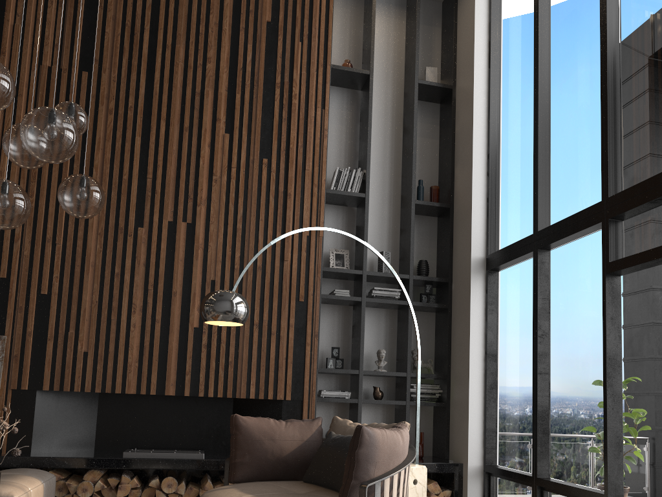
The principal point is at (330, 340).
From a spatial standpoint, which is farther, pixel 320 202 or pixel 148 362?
pixel 320 202

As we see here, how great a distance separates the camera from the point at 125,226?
5.18 metres

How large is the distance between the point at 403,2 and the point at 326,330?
396 cm

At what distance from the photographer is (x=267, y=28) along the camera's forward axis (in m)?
5.66

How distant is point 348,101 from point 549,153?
96.3 inches

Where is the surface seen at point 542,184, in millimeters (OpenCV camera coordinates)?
(1813, -1344, 4861)

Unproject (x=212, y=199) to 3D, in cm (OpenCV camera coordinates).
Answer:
(-112, -134, 536)

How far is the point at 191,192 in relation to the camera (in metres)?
5.33

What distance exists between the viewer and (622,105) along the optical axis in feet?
13.3

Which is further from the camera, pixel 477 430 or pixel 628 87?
pixel 477 430

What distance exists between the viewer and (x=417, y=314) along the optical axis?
6.27 metres

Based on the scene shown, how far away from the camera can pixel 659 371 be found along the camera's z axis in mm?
6707

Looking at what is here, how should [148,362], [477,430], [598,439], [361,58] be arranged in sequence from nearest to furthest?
1. [598,439]
2. [148,362]
3. [477,430]
4. [361,58]

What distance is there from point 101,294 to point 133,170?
3.89ft

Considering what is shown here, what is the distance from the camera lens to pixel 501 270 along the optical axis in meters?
5.56

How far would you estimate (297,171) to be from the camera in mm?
5567

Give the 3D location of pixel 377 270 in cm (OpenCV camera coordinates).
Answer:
(50, -75, 604)

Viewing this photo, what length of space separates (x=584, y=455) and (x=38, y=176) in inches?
202

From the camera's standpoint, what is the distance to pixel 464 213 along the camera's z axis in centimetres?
585

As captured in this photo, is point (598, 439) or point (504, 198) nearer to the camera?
point (598, 439)

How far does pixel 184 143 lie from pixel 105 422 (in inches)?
108

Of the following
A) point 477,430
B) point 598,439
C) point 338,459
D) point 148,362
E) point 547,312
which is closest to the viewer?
point 338,459

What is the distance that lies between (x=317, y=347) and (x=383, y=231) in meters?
1.66
